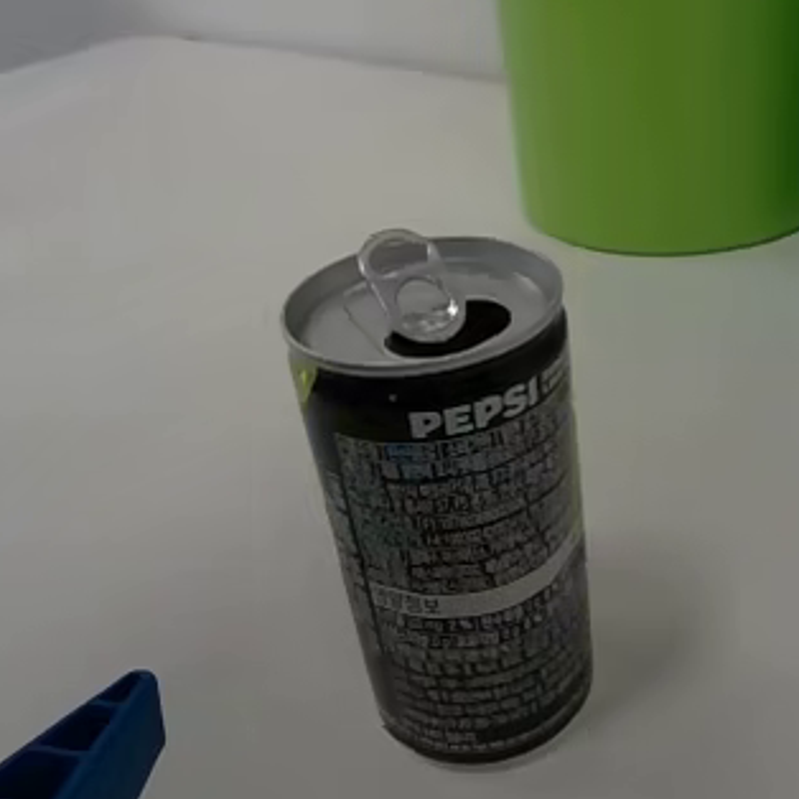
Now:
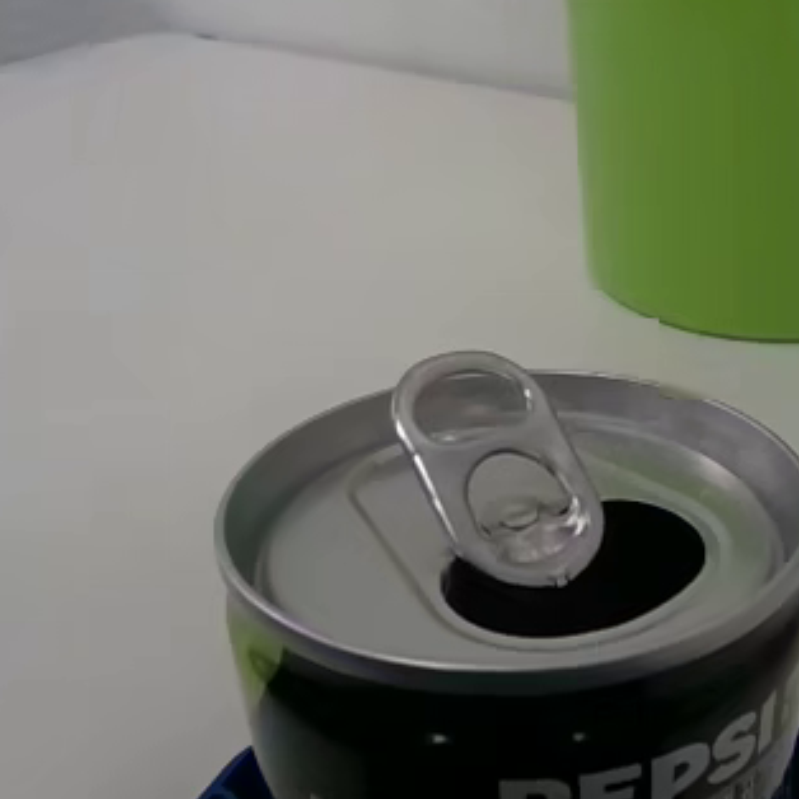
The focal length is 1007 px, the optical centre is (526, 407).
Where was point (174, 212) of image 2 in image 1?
[177, 179]
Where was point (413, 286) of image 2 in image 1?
[380, 227]
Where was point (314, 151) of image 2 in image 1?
[294, 130]
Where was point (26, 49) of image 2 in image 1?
[19, 53]
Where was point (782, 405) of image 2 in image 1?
[662, 298]
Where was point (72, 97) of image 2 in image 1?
[75, 91]
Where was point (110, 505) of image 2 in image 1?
[151, 377]
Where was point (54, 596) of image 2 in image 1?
[116, 433]
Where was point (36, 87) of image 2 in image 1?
[40, 83]
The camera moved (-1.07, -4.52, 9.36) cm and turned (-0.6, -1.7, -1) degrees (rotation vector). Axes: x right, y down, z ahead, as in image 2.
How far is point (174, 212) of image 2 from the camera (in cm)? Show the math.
Same point in image 1: (177, 179)
Lens distortion: small
With the camera's turn undone = (177, 179) rotated by (0.6, 1.7, 1) degrees = (213, 164)
Parallax in y = 164 - 212 = -48 px
Pixels from centre = 164 - 407 = -243 px
Depth = (focal length * move down - pixels from centre * move ahead) / parallax = (1007 * (-4.52) - (-243) * 9.36) / (-48) = (-4551.64 - (-2274.48)) / (-48) = -2277.16 / (-48) = 47.4 cm
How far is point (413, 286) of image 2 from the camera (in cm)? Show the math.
Same point in image 1: (380, 227)
Lens distortion: small
With the camera's turn undone = (380, 227) rotated by (0.6, 1.7, 1) degrees = (413, 215)
Parallax in y = 215 - 286 = -71 px
Pixels from centre = 215 - 407 = -192 px
Depth = (focal length * move down - pixels from centre * move ahead) / parallax = (1007 * (-4.52) - (-192) * 9.36) / (-71) = (-4551.64 - (-1797.12)) / (-71) = -2754.52 / (-71) = 38.8 cm
